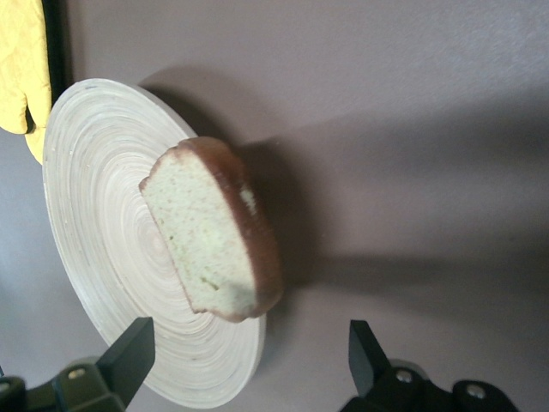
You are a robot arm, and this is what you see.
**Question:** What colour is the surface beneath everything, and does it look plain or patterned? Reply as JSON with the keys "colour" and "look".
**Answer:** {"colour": "grey", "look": "plain"}

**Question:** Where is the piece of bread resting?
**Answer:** On the round plate

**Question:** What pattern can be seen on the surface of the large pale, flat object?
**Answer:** It has fine concentric rings.

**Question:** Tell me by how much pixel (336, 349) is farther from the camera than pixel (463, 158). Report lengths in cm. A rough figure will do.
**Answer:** 8

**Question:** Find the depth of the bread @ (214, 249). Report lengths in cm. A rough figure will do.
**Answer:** 19

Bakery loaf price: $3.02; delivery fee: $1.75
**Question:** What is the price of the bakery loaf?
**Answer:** The bakery loaf costs $3.02.

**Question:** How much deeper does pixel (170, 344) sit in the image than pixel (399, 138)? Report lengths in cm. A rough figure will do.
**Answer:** 16

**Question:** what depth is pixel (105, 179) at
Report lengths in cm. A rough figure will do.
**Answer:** 33

